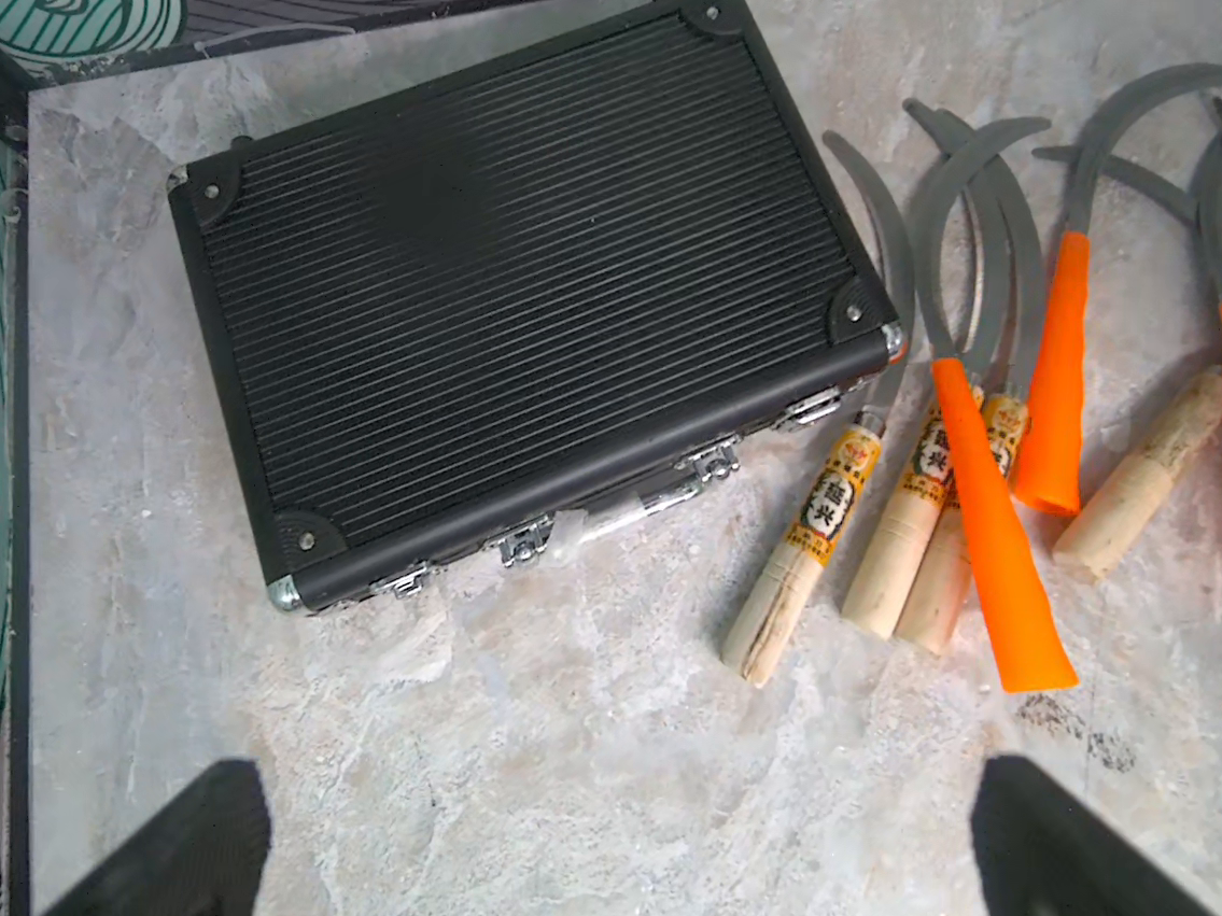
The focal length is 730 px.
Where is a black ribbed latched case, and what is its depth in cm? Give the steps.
Position in the image: (532, 276)
Opposite edges: (221, 401), (823, 165)
Apparent size = √((823 − 221)² + (401 − 165)²) = 647 px
Real size ≈ 29.1 cm
Distance from the camera = focal length × real size / apparent size = 730 × 29.1 / 647 = 32.8 cm
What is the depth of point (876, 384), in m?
0.376
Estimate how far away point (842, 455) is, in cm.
35.6
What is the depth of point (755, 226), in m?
0.339
